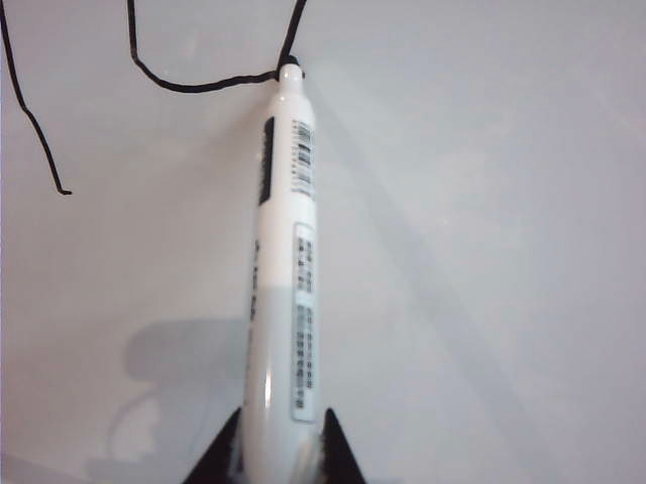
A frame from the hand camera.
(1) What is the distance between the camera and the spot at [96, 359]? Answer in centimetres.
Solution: 25.5
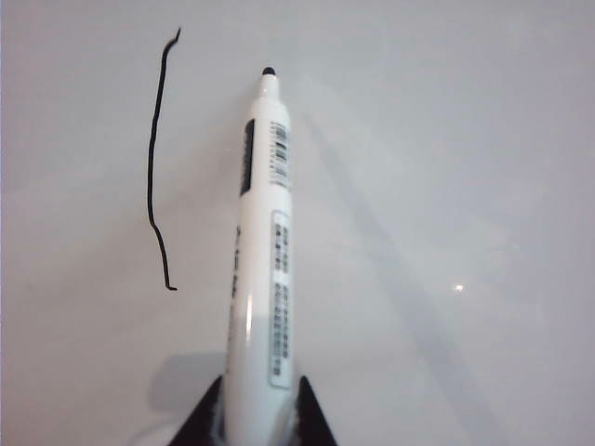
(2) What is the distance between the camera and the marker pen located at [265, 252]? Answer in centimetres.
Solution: 10.4
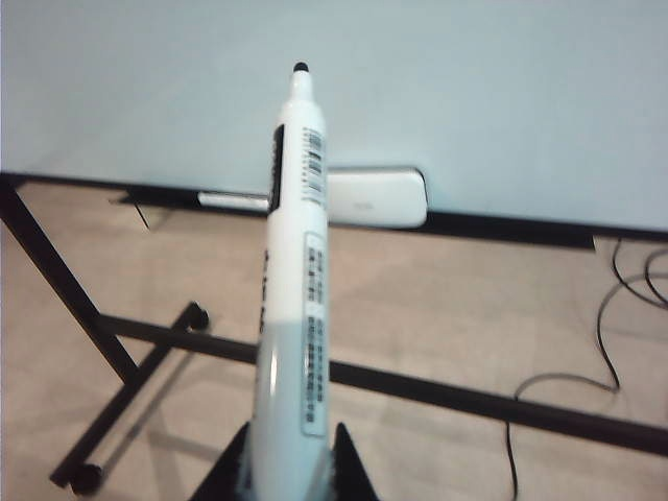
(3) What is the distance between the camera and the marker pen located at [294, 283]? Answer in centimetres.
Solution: 10.1
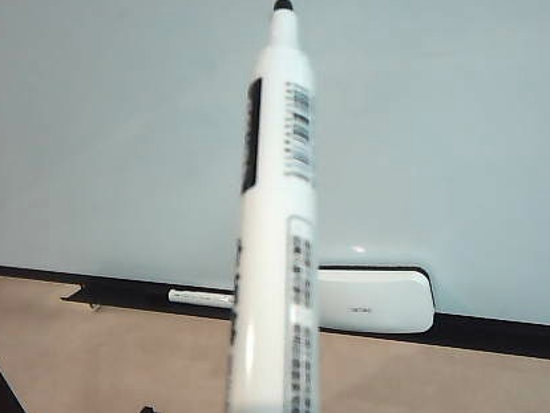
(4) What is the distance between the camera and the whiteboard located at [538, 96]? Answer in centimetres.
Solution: 41.5
